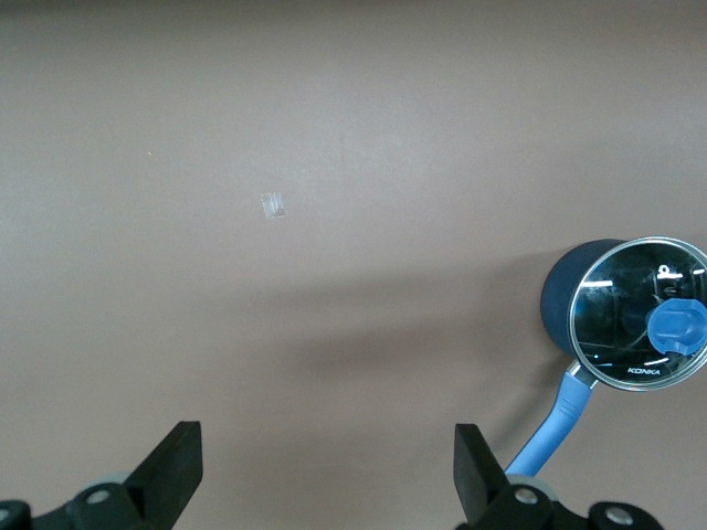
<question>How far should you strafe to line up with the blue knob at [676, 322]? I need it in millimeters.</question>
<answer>I'd say 323mm right.</answer>
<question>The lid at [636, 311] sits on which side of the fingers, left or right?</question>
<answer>Right, no doubt.</answer>
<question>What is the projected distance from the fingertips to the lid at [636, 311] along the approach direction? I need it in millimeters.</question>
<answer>About 290mm, forward only.</answer>
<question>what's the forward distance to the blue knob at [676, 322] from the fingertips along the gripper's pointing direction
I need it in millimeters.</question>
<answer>Something like 251mm.</answer>
